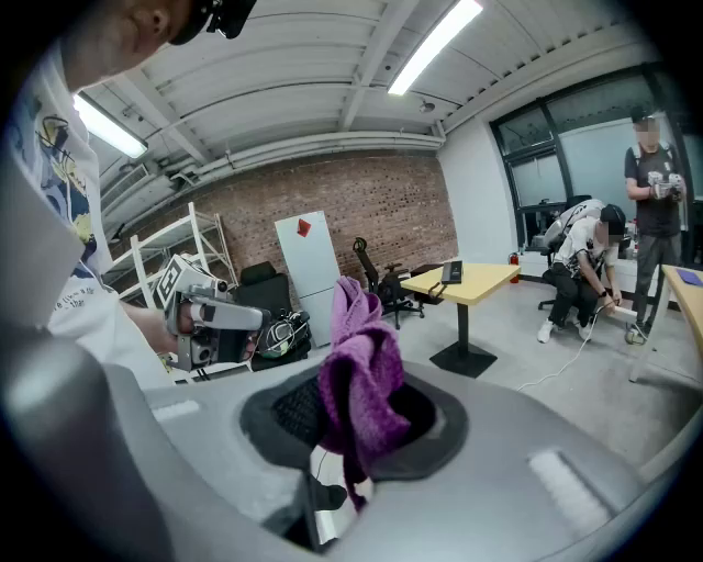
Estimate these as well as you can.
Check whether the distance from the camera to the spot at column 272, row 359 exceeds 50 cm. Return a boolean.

true

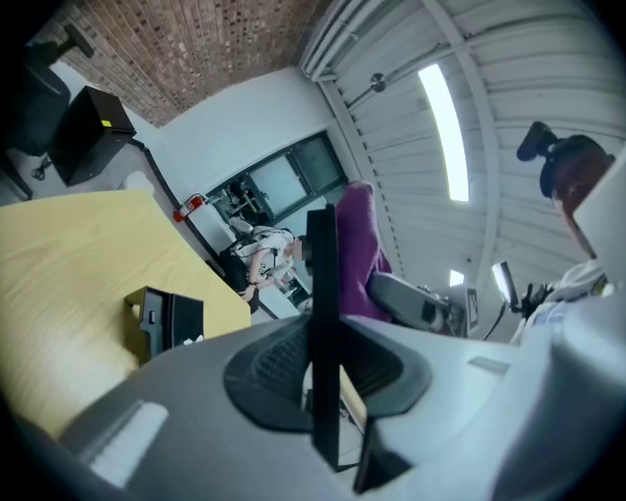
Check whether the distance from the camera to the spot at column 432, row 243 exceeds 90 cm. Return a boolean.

true

